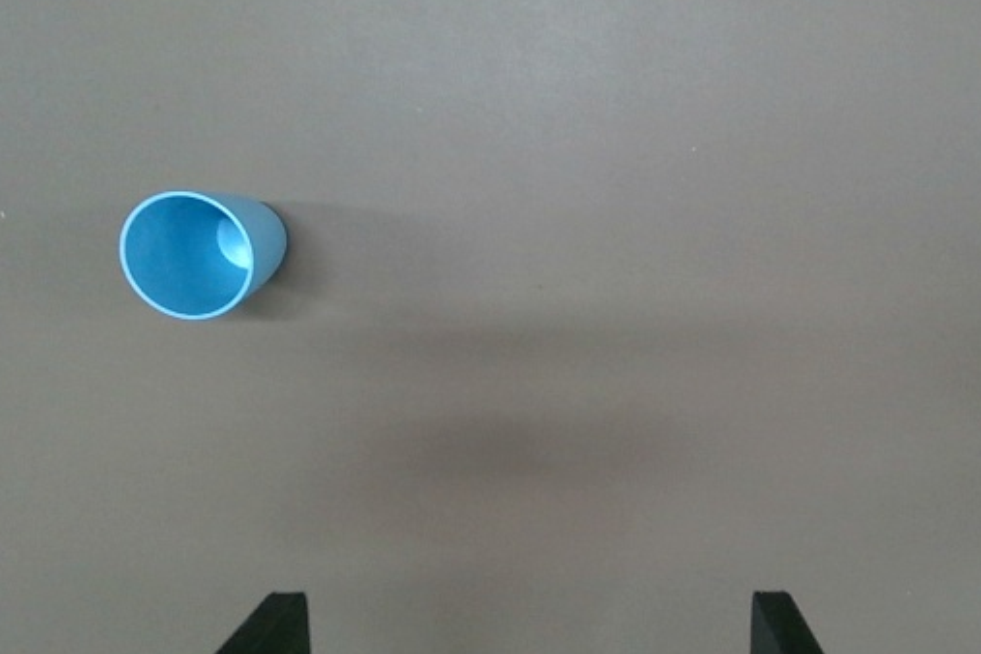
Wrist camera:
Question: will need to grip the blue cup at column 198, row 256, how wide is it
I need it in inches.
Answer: 4.2

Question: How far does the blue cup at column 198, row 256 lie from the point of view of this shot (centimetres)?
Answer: 52.3

